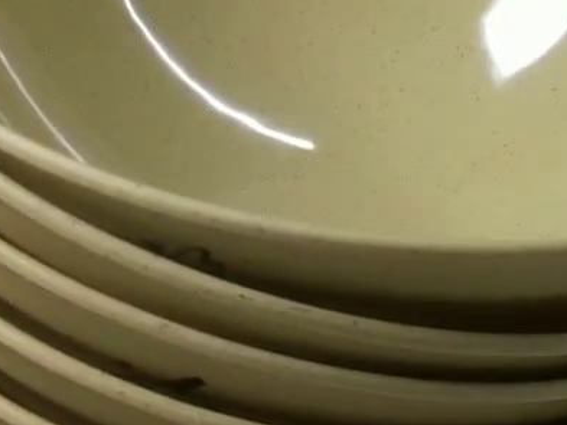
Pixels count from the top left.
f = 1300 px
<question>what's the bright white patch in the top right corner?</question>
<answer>it's a light reflecting off the shiny inside of the top dish.</answer>
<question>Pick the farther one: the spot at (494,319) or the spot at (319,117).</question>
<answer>The spot at (319,117).</answer>
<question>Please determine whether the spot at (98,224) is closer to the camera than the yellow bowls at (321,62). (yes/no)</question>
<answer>Yes.</answer>
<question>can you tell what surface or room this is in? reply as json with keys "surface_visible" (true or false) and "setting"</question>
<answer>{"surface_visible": false, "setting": "unclear, the close-up doesn't show the surroundings"}</answer>
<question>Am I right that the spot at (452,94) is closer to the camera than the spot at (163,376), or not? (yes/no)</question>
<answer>No.</answer>
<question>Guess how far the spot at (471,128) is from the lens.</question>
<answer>38.3 centimeters.</answer>
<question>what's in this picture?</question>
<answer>it's a close-up of a stack of glossy, yellowish-beige dishes that look like bowls, with light reflecting off the top one and a few dark marks on the sides.</answer>
